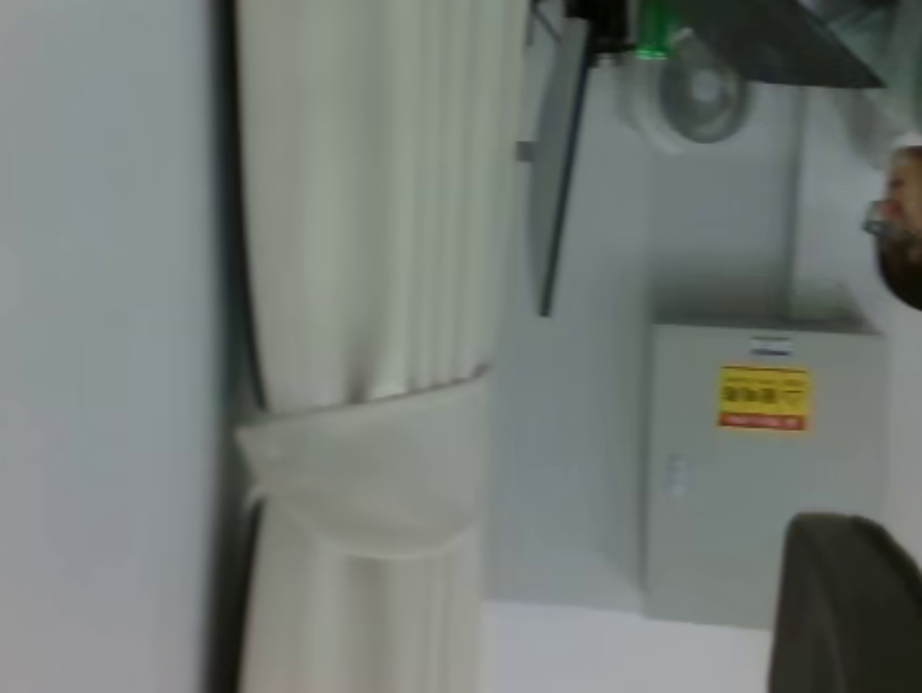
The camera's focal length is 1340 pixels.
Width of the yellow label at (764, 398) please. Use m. 0.17 m
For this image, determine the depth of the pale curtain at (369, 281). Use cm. 84 cm
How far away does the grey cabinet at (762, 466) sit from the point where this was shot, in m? 3.56 m
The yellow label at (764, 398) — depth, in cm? 353 cm
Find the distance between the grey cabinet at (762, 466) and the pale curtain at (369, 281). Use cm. 294 cm
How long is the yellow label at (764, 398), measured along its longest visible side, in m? 0.24 m
